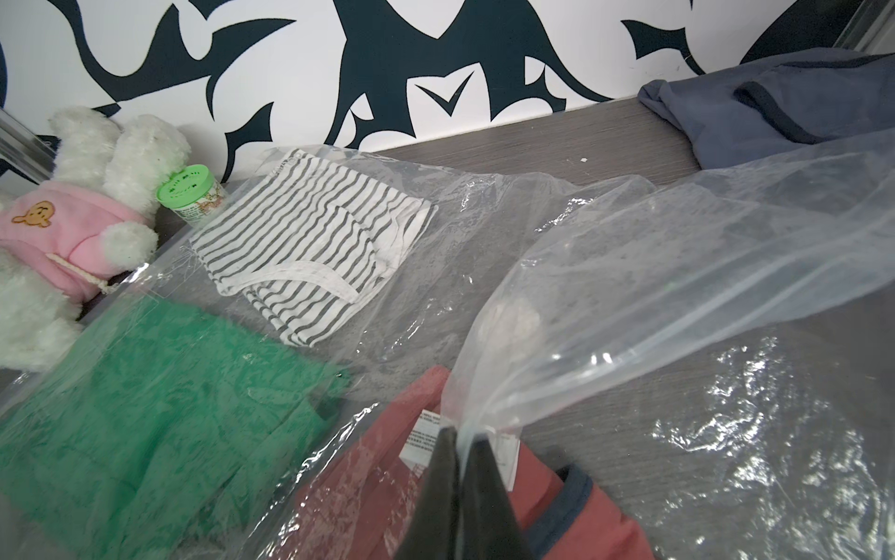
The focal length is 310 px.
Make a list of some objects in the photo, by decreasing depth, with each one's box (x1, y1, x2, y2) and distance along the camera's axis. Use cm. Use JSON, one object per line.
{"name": "green lid container", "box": [156, 164, 215, 210], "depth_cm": 39.3}
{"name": "dark blue cloth", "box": [638, 48, 895, 169], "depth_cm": 38.7}
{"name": "striped shirt", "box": [191, 149, 437, 346], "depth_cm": 36.6}
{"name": "green cloth", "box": [0, 294, 348, 560], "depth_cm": 26.8}

